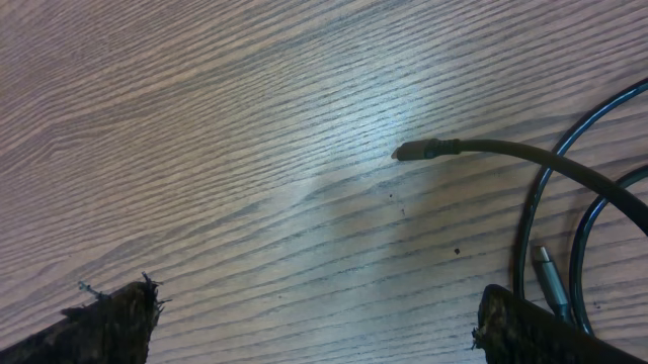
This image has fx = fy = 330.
To bring the tool in line with the small black plug seen at (x=413, y=152), nudge it right.
For the arm to point straight at the small black plug seen at (x=413, y=152), its up/down shift in the gripper's own frame is 1.1cm up.
The forward offset of the small black plug seen at (x=413, y=152) from the gripper's fingertips along the gripper's pointing direction is 9.9cm.
The Euclidean distance from the gripper fingertips to the silver-tipped connector seen at (x=548, y=274) is 13.3cm.
